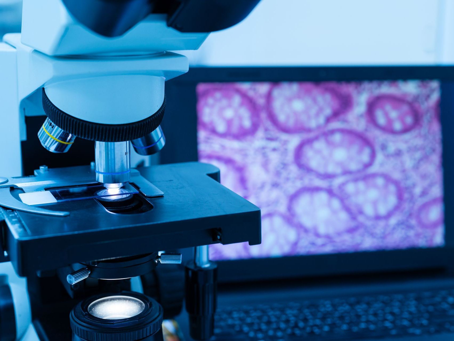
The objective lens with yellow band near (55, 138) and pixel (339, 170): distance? 344 mm
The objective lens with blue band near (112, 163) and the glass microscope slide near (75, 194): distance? 43 mm
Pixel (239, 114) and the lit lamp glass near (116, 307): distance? 274 mm
